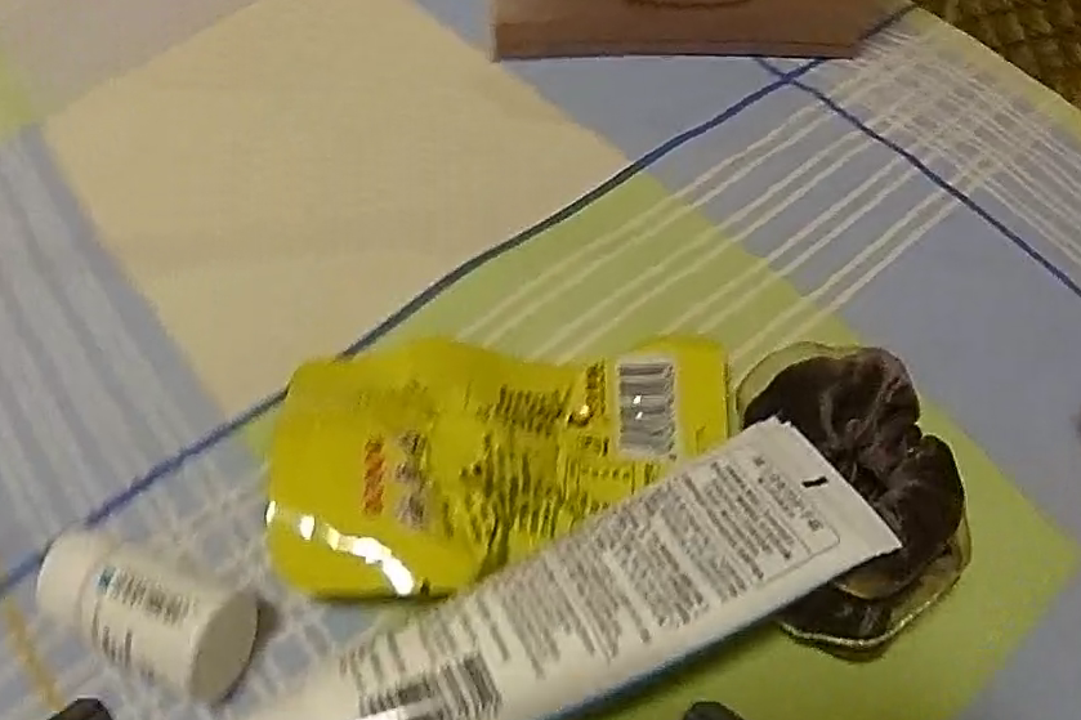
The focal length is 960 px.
Query: Scanning the photo from the right edge inward, does the white tube show up earlier than the small white bottle at column 148, row 615?
Result: yes
Query: If the photo is rotated 90 degrees clockwise, which ends up farther left: the yellow pouch or the white tube?
Result: the white tube
Query: If this photo were mirrored left-to-right, would the white tube then appear to the left of the small white bottle at column 148, row 615?
Result: yes
Query: Viewing this photo on a small screen that starts at the top and scrolls down, which of the white tube or the yellow pouch comes into view last?
Result: the white tube
